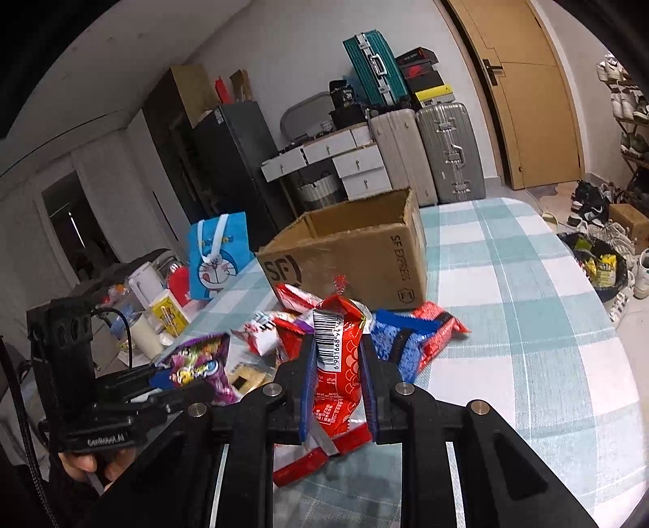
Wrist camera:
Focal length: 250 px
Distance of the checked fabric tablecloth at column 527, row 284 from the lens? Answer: 211 millimetres
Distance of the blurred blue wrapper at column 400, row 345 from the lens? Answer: 173 millimetres
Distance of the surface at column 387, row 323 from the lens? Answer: 197 millimetres
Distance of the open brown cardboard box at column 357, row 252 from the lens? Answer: 232 millimetres
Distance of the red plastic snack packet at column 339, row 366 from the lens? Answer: 115 millimetres
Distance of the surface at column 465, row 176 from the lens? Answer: 1272 millimetres
